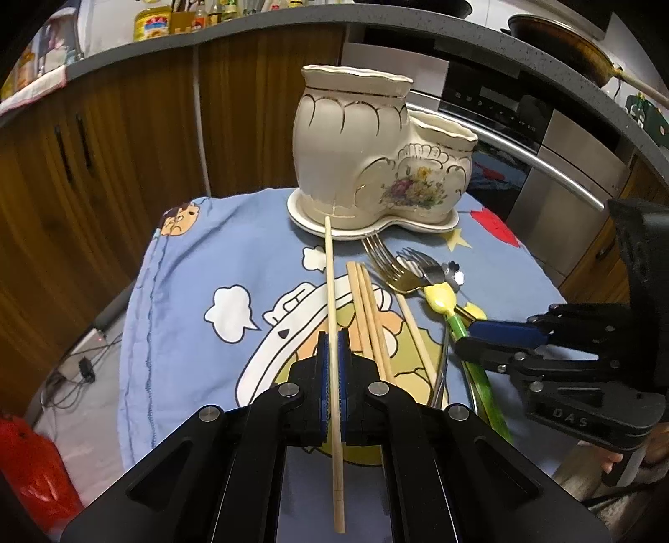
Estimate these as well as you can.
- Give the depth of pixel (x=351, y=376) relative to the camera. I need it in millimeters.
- 85 millimeters.
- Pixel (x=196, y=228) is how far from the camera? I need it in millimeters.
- Roughly 218 millimeters from the viewpoint.
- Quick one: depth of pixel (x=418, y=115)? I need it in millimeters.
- Around 215 millimeters.
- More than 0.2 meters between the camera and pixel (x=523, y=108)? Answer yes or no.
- yes
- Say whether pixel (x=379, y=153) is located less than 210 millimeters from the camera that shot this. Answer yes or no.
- yes
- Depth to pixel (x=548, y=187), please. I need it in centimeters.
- The depth is 31.9 centimeters.
